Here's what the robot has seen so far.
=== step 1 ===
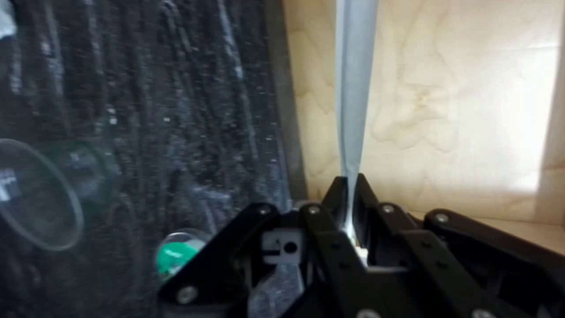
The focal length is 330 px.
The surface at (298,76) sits 36 cm from the camera.
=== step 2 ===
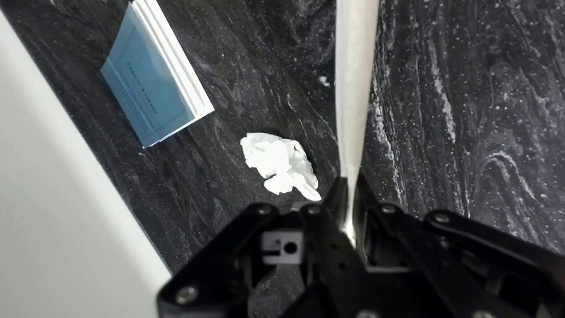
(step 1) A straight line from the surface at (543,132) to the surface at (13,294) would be 75 cm long.
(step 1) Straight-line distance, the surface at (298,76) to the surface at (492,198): 24 cm.
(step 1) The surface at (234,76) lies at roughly 23 cm from the camera.
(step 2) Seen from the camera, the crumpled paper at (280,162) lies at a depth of 32 cm.
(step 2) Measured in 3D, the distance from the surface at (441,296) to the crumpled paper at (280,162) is 25 cm.
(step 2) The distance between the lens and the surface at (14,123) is 51 cm.
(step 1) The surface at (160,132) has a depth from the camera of 28 cm.
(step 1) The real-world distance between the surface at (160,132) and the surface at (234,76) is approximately 9 cm.
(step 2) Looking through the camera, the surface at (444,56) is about 20 cm away.
